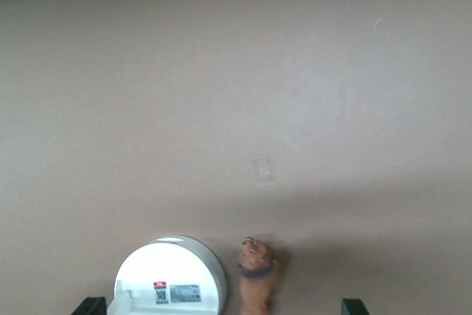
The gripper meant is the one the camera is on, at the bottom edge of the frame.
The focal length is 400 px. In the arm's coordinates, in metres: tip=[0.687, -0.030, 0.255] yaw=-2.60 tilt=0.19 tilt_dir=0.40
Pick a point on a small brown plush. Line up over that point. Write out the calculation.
Small brown plush: at (260, 268)
Going straight down, the gripper lands at: (289, 199)
Gap right in the image ≈ -0.021 m
Gap up in the image ≈ -0.053 m
Image right, in the arm's axes = (cos(yaw), sin(yaw)) = (cos(-2.60), sin(-2.60)) = (-0.857, -0.516)
Image up, in the arm's axes = (-sin(yaw), cos(yaw)) = (0.516, -0.857)
Move = gap right · image right + gap up · image up = -0.021 · (-0.857, -0.516) + (-0.053) · (0.516, -0.857) = (-0.009, 0.056) m
Goal = tip + move = (0.687, -0.030) + (-0.009, 0.056) = (0.678, 0.026) m
Distance to move = √((-0.009)² + 0.056²) = 0.057 m
Already lined up (within 0.02 m)? 0.057 ≥ 0.02, so no
